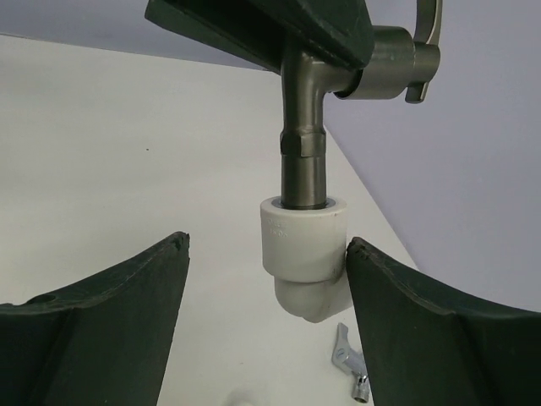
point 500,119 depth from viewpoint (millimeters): 529
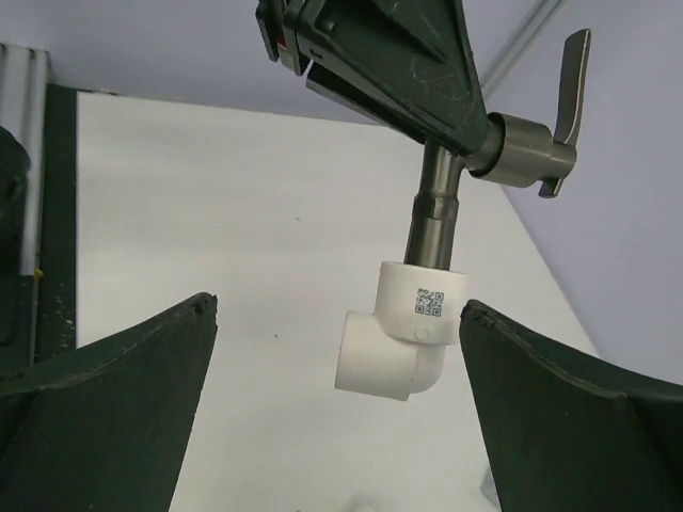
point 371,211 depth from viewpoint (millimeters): 626
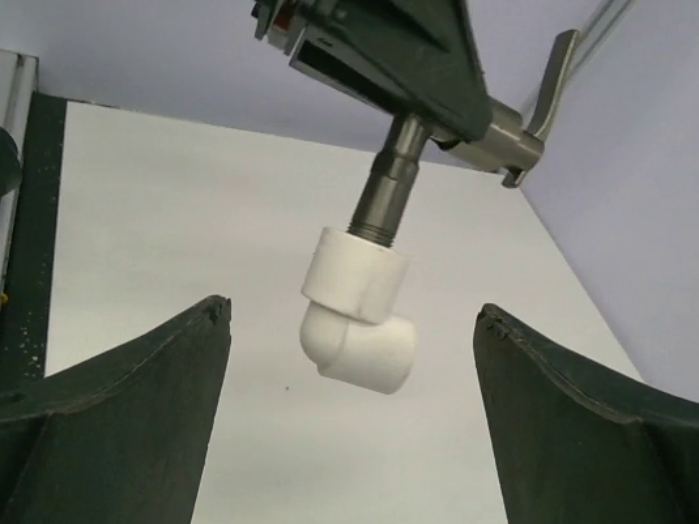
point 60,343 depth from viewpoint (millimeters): 405
